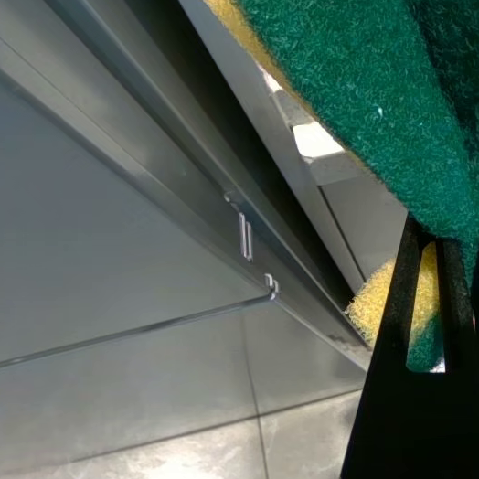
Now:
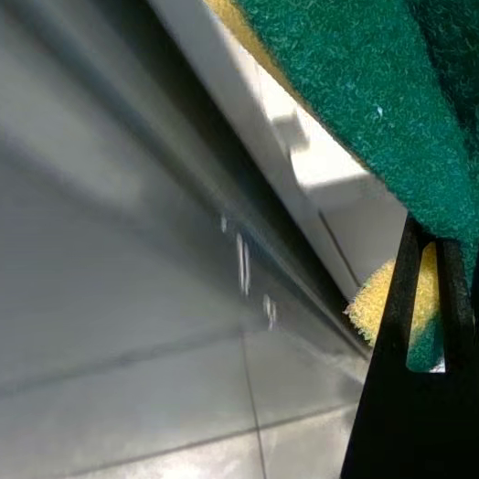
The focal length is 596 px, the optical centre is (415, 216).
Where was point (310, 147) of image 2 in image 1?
[311, 123]
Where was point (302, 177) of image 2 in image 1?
[302, 150]
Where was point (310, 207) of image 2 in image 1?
[310, 182]
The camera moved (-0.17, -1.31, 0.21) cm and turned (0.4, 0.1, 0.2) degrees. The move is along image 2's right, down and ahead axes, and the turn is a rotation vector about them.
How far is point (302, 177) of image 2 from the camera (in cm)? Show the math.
In image 1: (302, 150)
Lens distortion: small
With the camera's turn undone = (302, 150) rotated by (-0.4, -0.1, -0.2) degrees = (301, 155)
Shift in y = 155 − 177 = -22 px
Pixels from centre = 155 − 216 = -61 px
Depth = (focal length × move down − pixels from centre × move ahead) ÷ shift = (596 × (-1.31) − (-61) × 0.21) ÷ (-22) = (-780.76 − (-12.81)) ÷ (-22) = -767.95 ÷ (-22) = 34.9 cm
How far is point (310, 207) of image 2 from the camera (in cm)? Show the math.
In image 1: (310, 182)
Lens distortion: small
With the camera's turn undone = (310, 182) rotated by (-0.4, -0.1, -0.2) degrees = (309, 187)
Shift in y = 187 − 207 = -20 px
Pixels from centre = 187 − 216 = -29 px
Depth = (focal length × move down − pixels from centre × move ahead) ÷ shift = (596 × (-1.31) − (-29) × 0.21) ÷ (-20) = (-780.76 − (-6.09)) ÷ (-20) = -774.67 ÷ (-20) = 38.7 cm
